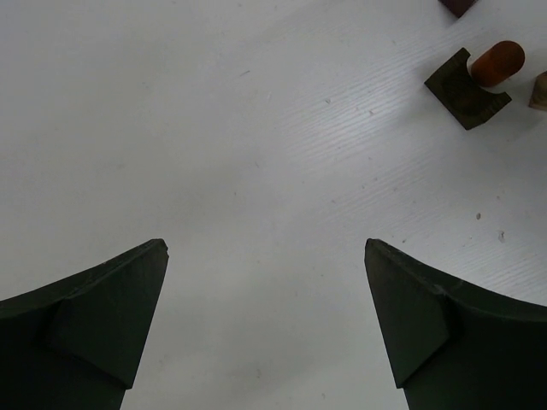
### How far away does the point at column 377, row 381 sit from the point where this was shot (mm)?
approximately 310 mm

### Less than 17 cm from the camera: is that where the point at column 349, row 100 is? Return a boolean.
false

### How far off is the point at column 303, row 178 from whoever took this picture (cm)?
approximately 31.3 cm

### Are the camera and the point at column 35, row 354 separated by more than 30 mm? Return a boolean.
true

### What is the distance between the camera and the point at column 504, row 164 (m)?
approximately 0.300 m

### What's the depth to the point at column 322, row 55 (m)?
approximately 0.310 m

